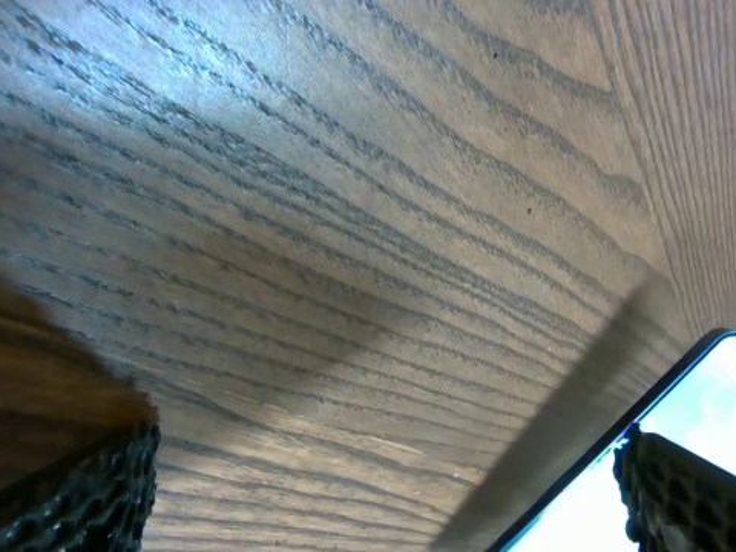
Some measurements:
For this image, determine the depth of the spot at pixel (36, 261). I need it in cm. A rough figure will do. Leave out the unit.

7

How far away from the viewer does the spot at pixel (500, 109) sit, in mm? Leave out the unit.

114

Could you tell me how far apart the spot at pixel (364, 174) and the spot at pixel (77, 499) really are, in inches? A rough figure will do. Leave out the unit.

3

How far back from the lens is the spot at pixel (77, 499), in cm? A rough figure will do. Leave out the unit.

8

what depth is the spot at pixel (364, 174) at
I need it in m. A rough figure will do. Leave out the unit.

0.10

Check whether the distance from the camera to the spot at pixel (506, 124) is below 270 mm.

Yes.

